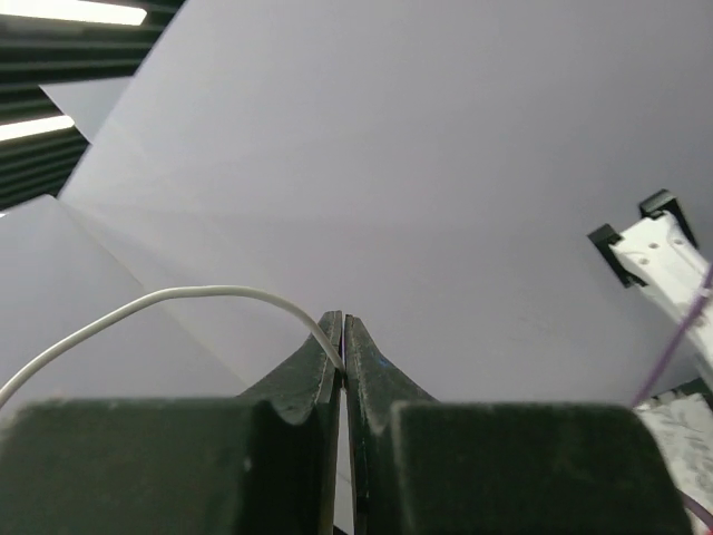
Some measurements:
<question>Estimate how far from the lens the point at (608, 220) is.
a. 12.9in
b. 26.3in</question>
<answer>b. 26.3in</answer>
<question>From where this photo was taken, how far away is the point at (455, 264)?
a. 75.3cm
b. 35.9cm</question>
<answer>a. 75.3cm</answer>
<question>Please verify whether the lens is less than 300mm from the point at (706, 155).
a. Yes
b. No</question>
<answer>b. No</answer>
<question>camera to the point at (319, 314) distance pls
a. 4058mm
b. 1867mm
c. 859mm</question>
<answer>c. 859mm</answer>
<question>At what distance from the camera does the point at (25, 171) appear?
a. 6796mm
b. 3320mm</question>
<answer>b. 3320mm</answer>
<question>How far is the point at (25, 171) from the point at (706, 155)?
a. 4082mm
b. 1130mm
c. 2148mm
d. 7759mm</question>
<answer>a. 4082mm</answer>
